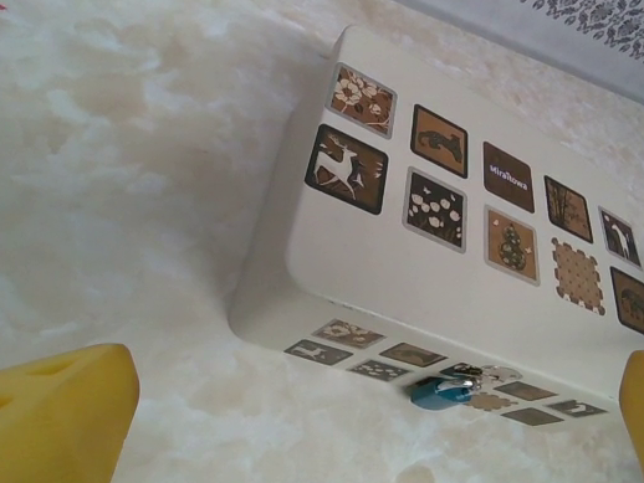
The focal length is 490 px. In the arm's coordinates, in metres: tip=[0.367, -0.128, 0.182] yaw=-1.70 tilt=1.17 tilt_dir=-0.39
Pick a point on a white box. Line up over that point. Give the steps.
White box: pixel (362, 250)
Going straight down, the gripper lands at: (168, 471)
Gap right in the image ~ 0.042 m
Gap up in the image ~ 0.080 m
Image right, in the arm's axes = (cos(yaw), sin(yaw)) = (cos(-1.70), sin(-1.70)) = (-0.129, -0.992)
Image up, in the arm's axes = (-sin(yaw), cos(yaw)) = (0.992, -0.129)
Move = gap right * image right + gap up * image up = 0.042 * (-0.129, -0.992) + 0.080 * (0.992, -0.129) = (0.074, -0.052) m
Goal = tip + move = (0.367, -0.128) + (0.074, -0.052) = (0.441, -0.180) m
Length of the move = sqrt(0.074**2 + (-0.052)**2) = 0.090 m
Lined up already (within 0.02 m)? 0.090 >= 0.02, so no
